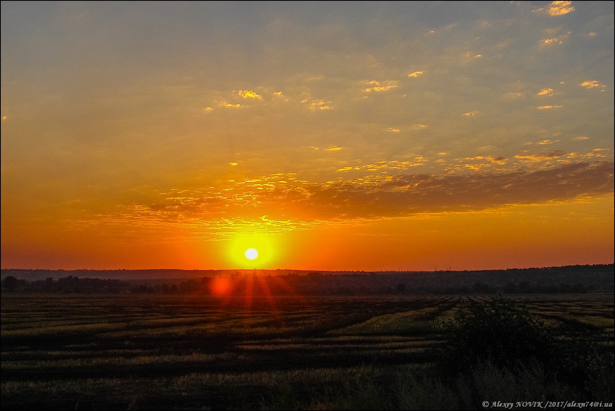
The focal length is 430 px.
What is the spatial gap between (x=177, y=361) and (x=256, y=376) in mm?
7294

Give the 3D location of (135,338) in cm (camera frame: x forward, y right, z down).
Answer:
(3691, -1461, 1135)

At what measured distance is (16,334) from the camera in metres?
39.0

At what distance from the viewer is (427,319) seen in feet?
176

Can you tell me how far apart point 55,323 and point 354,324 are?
110 feet

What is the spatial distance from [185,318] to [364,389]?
4972 centimetres

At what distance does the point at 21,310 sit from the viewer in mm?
69625

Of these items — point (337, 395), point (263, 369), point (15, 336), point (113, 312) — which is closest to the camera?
point (337, 395)

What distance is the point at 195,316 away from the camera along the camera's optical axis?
200 ft

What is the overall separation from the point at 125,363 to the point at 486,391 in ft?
72.3

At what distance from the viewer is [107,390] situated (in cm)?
1942

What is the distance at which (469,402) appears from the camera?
9.56 m

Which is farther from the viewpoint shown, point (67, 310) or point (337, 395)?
point (67, 310)

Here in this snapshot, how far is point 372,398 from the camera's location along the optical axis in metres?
9.55

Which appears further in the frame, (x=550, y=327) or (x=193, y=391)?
(x=193, y=391)

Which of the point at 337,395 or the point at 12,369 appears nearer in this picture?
the point at 337,395

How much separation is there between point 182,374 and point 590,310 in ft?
220

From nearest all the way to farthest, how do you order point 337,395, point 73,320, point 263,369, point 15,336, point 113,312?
1. point 337,395
2. point 263,369
3. point 15,336
4. point 73,320
5. point 113,312

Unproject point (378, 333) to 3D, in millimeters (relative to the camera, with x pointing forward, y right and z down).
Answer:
(40656, 6659, 11948)

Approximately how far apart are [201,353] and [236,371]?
7.10 metres

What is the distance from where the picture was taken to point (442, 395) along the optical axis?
8906 millimetres

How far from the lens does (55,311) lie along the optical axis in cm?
6756

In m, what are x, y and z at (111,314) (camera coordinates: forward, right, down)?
(63.09, -28.59, 15.79)
